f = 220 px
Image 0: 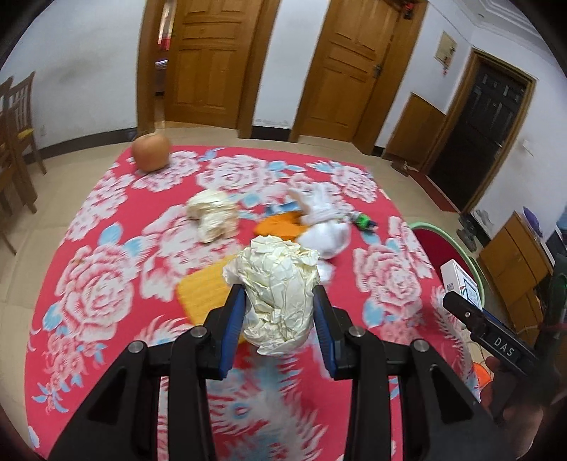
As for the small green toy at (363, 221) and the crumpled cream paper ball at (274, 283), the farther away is the small green toy.
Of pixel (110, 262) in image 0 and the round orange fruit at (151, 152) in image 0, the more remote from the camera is the round orange fruit at (151, 152) in image 0.
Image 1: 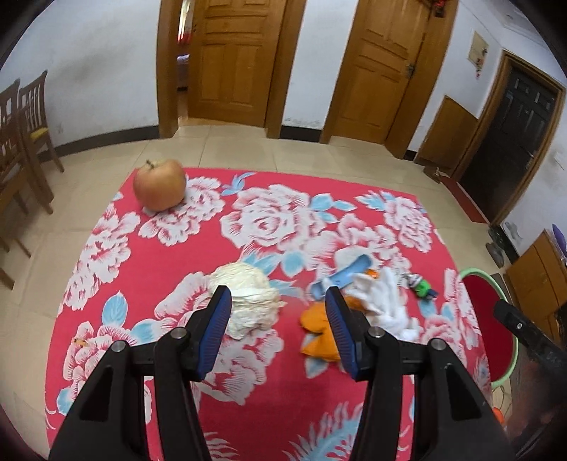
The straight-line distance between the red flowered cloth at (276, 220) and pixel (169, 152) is 144.4cm.
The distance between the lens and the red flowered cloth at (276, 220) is 27.7cm.
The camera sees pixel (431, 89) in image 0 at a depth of 158.4cm.
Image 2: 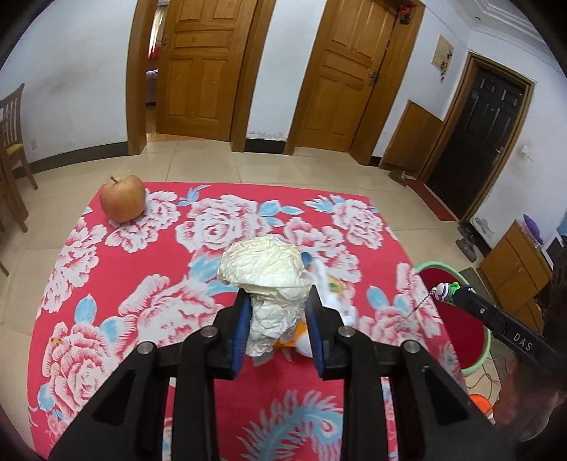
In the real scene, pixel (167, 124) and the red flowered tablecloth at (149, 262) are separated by 200.8cm, point to point.
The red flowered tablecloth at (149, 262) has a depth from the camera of 22.5cm.
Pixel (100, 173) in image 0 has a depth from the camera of 106.6cm.
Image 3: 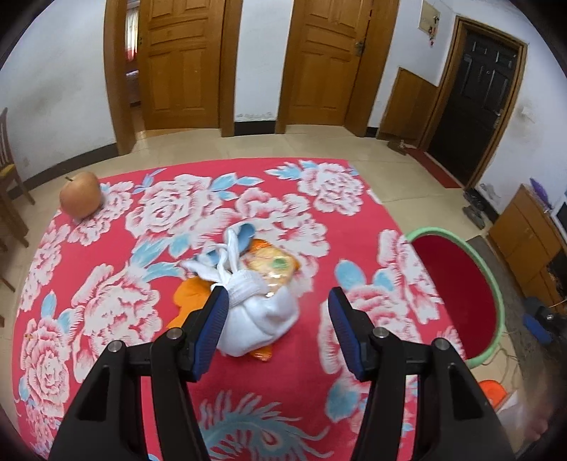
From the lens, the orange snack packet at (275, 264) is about 19.1cm away.
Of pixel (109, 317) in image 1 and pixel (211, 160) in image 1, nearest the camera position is pixel (109, 317) in image 1.
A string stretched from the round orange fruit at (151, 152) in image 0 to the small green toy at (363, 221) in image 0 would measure 33.9cm.
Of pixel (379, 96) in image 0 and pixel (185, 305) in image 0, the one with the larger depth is pixel (379, 96) in image 0.
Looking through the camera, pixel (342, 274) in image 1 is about 22.4cm away.
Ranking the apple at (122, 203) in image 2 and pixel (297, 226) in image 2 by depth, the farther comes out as pixel (297, 226) in image 2.
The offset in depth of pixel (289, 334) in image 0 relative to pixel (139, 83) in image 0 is -96.9cm.
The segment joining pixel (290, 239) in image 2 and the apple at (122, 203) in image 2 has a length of 23.8cm.
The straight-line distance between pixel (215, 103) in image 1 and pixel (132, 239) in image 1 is 189.8cm.
